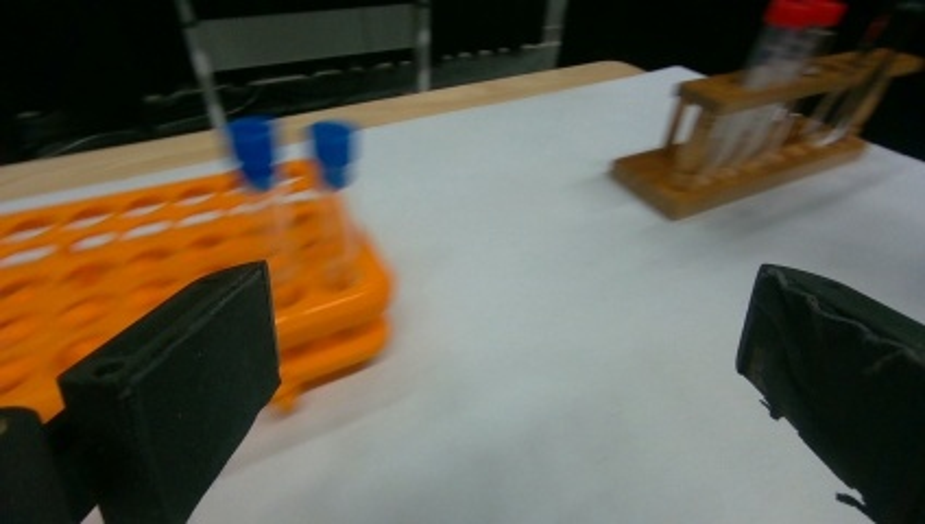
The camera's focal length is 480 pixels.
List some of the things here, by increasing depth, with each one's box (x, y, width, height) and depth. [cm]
test tube with blue cap: [227, 116, 72, 168]; 14.1 cm
test tube with blue cap: [305, 120, 53, 168]; 15.2 cm
test tube with red cap: [705, 0, 139, 170]; 27.8 cm
wooden test tube rack: [613, 50, 310, 168]; 33.1 cm

